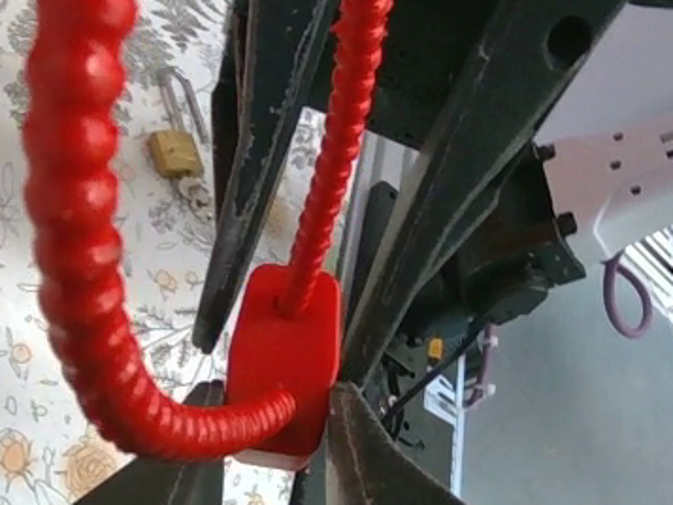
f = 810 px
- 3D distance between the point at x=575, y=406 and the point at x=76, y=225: 69.1 centimetres
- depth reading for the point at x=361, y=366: 16.5 centimetres
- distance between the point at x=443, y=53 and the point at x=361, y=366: 7.6 centimetres
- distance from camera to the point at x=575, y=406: 70.3 centimetres
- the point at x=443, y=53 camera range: 19.0 centimetres
